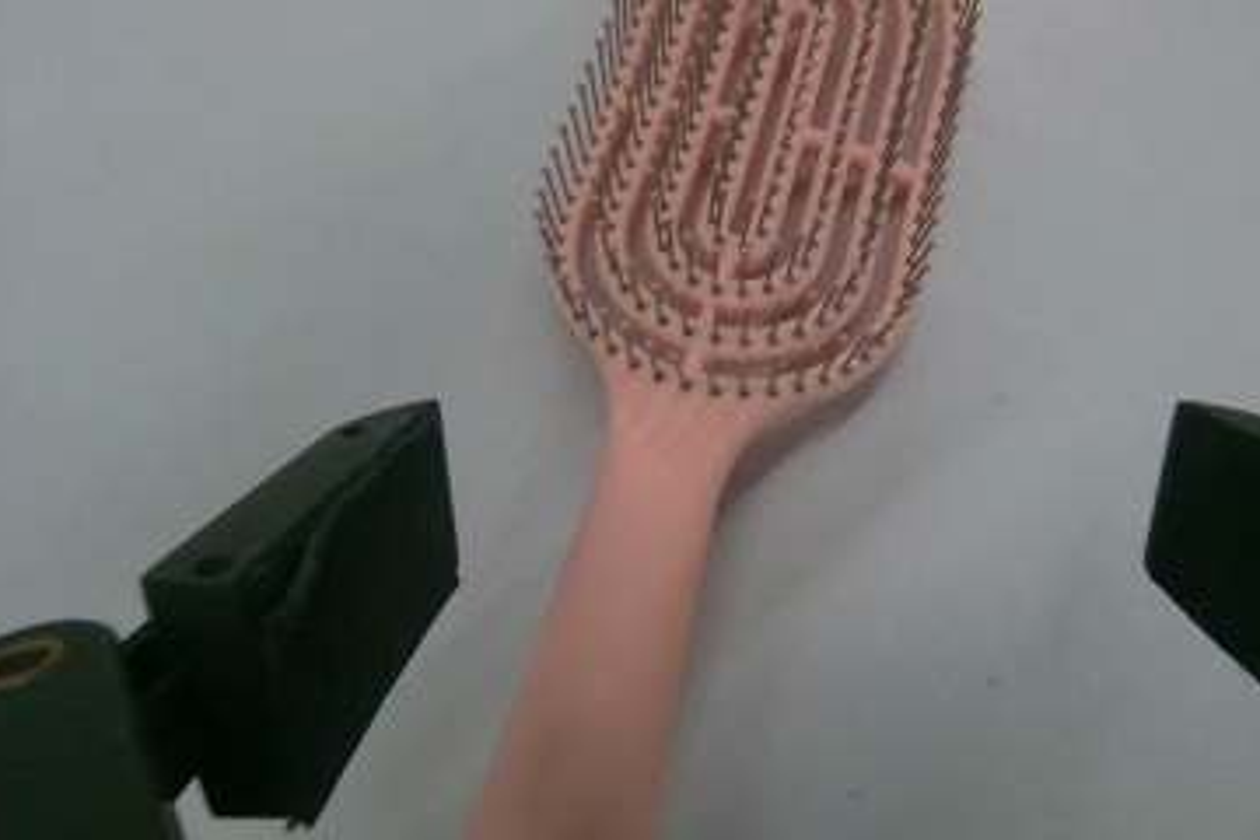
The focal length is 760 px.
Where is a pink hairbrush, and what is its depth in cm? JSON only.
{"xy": [750, 169], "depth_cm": 14.8}
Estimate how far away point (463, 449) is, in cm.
14.9
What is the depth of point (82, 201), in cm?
16.0
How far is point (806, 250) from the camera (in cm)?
14.4
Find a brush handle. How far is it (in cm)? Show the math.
Position in the image: (575, 778)
Edge pixels: (548, 623), (684, 657)
Span in the image = √((684 - 548)² + (657 - 623)²) = 140 px
Real span ≈ 2.2 cm
Distance from the camera = focal length × real span / span in the image = 760 × 2.2 / 140 = 11.9 cm
